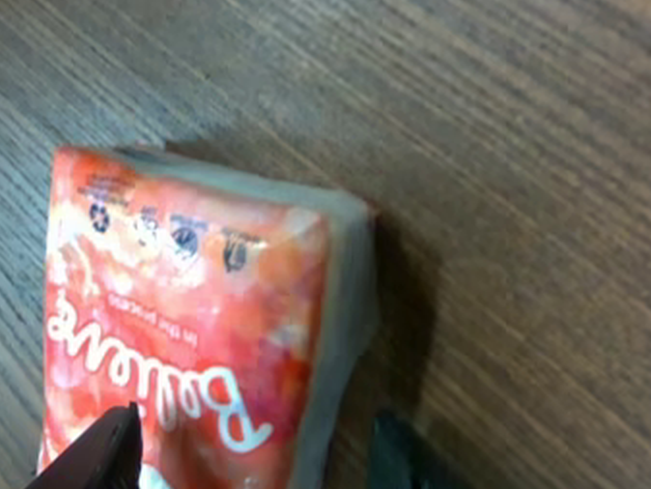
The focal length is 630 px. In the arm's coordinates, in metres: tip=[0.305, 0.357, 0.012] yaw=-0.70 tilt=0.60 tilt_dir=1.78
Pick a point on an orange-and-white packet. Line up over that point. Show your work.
Orange-and-white packet: at (209, 259)
Where the gripper would land: (251, 436)
Gap right in the image ≈ -0.001 m
Gap up in the image ≈ 0.028 m
Image right, in the arm's axes = (cos(yaw), sin(yaw)) = (cos(-0.70), sin(-0.70)) = (0.765, -0.644)
Image up, in the arm's axes = (-sin(yaw), cos(yaw)) = (0.644, 0.765)
Move = gap right × image right + gap up × image up = -0.001 × (0.765, -0.644) + 0.028 × (0.644, 0.765) = (0.017, 0.022) m
Goal = tip + move = (0.305, 0.357) + (0.017, 0.022) = (0.322, 0.379) m
Distance to move = √(0.017² + 0.022²) = 0.028 m
Lined up before the move (within 0.02 m)? 0.028 ≥ 0.02, so no
